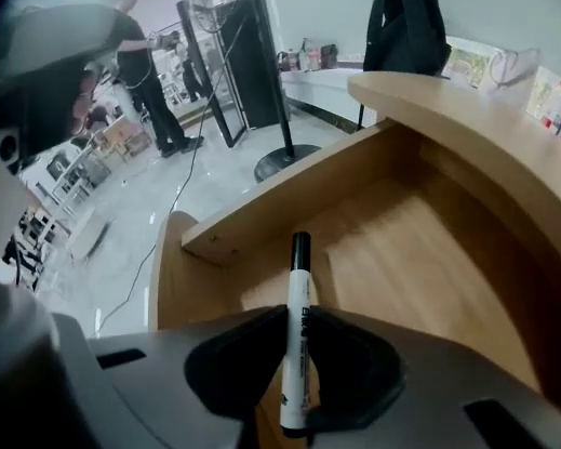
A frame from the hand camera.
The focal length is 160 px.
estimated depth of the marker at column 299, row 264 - 12.2 centimetres
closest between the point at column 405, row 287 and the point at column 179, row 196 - the point at column 405, row 287
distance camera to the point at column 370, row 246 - 14.0 centimetres
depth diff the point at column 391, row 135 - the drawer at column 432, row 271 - 2.5 centimetres
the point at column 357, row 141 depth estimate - 12.7 centimetres
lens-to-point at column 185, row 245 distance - 15.0 centimetres
